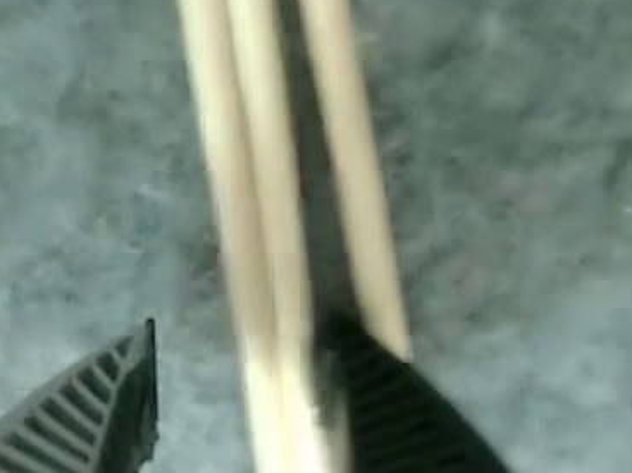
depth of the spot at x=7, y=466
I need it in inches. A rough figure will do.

4 inches

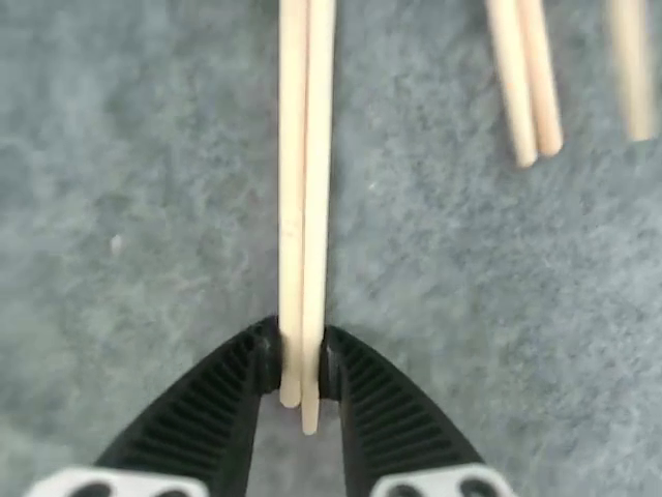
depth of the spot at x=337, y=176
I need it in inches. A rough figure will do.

5 inches

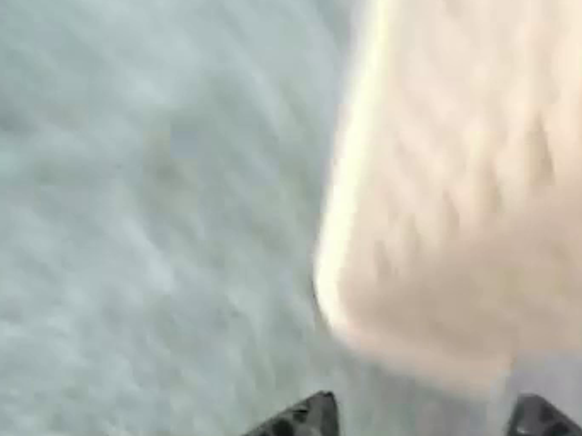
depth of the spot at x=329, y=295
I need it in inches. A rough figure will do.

9 inches

